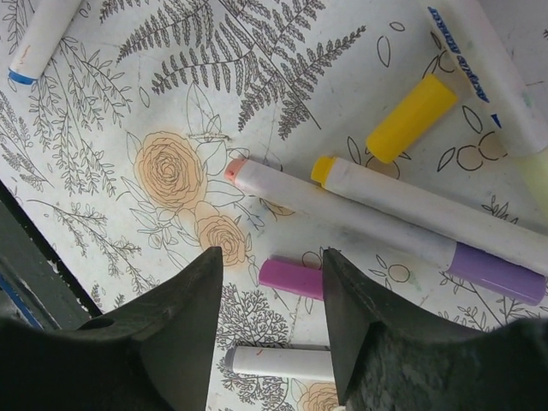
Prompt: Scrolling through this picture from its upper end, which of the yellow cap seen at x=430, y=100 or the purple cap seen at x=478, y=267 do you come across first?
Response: the yellow cap

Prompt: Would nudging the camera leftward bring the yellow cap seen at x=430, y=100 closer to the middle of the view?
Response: no

